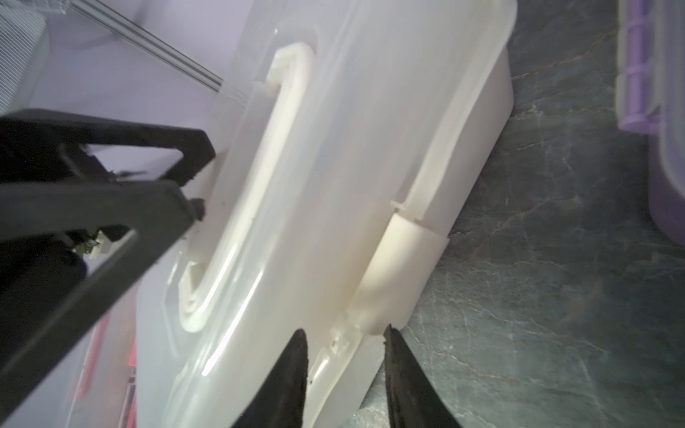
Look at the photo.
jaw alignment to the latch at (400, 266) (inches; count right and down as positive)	(1, -1)
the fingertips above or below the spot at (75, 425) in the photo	above
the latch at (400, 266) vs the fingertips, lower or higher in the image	higher
